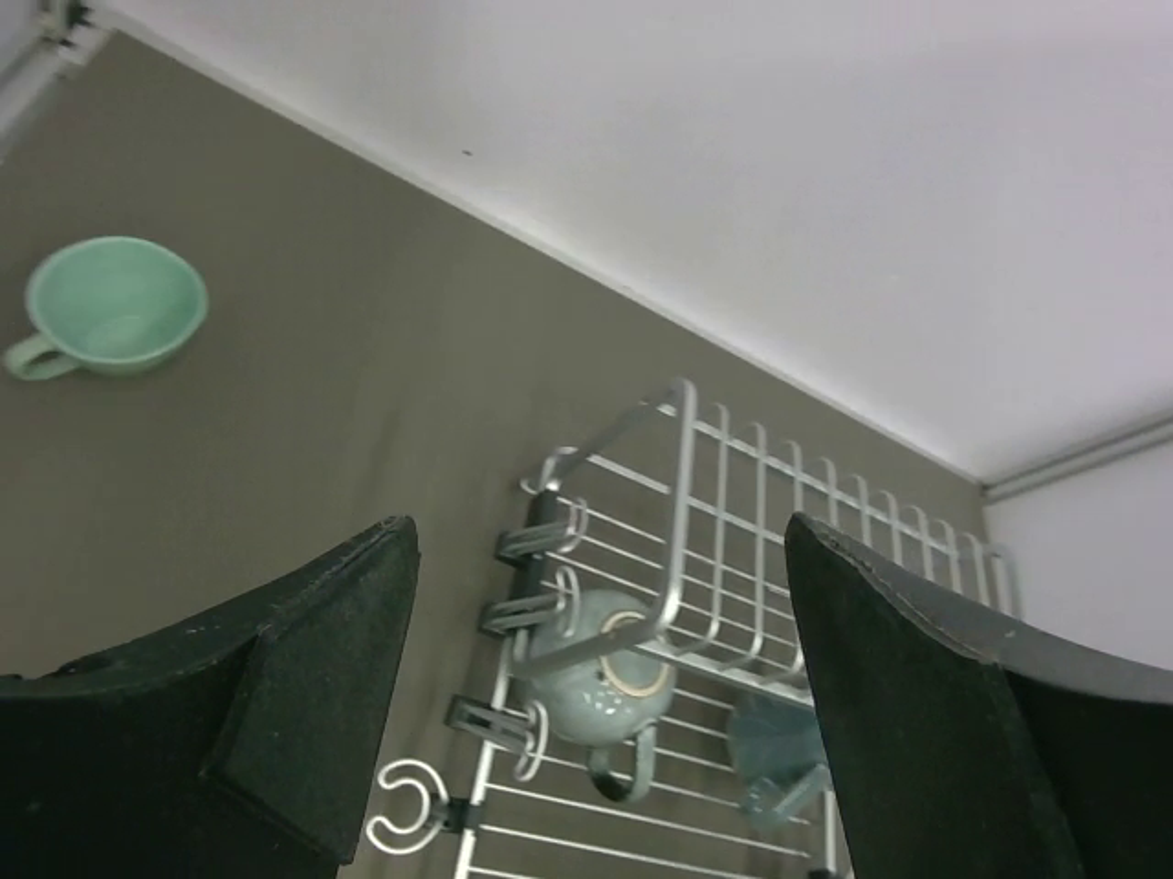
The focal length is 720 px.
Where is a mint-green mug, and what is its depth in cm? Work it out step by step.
Location: (116, 303)
Edges: (100, 239), (108, 374)
Span in pixels = √((108 - 100)² + (374 - 239)²) = 135 px
True span ≈ 8.6 cm
Distance from the camera = focal length · true span / span in pixels = 720 · 8.6 / 135 = 45.9 cm
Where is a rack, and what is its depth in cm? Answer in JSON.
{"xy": [669, 530], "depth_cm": 35.8}
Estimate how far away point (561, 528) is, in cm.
47.0
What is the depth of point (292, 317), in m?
0.567
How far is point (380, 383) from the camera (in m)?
0.582
